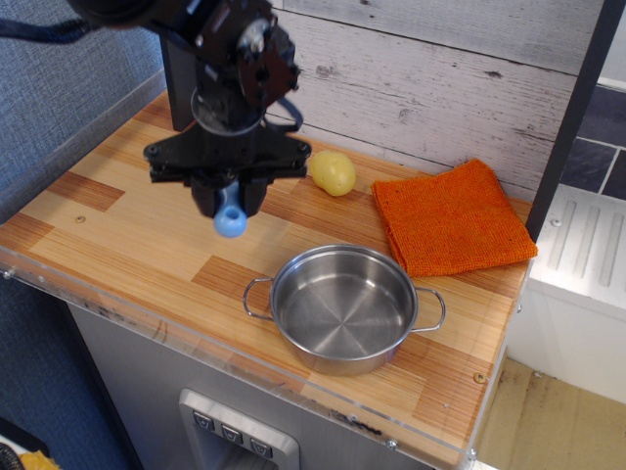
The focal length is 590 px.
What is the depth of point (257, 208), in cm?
41.0
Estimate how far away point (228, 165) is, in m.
0.360
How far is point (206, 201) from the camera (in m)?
0.392
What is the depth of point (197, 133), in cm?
36.8
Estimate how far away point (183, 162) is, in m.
0.358
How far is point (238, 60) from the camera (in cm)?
26.4
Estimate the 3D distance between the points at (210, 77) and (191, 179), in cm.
9.0
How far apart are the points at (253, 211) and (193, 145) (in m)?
0.072
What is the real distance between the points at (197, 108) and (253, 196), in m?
0.087
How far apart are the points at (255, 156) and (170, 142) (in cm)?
5.2
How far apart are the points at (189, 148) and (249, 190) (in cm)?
4.8
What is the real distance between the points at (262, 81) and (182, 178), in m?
0.113
